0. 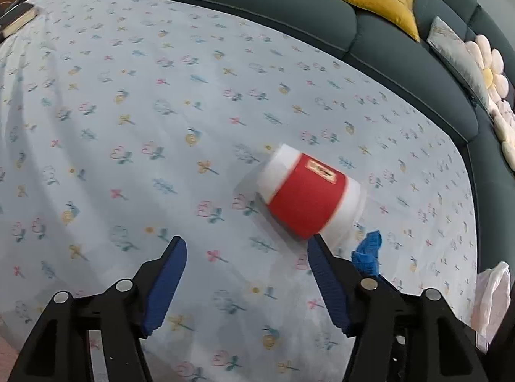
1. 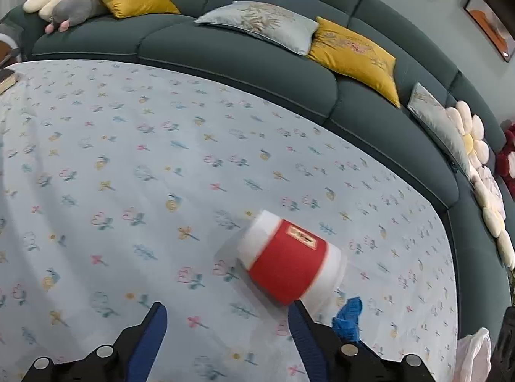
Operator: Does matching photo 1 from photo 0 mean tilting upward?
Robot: Yes
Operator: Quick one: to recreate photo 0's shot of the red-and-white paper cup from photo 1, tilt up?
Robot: No
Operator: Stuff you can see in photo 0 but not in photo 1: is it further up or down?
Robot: Down
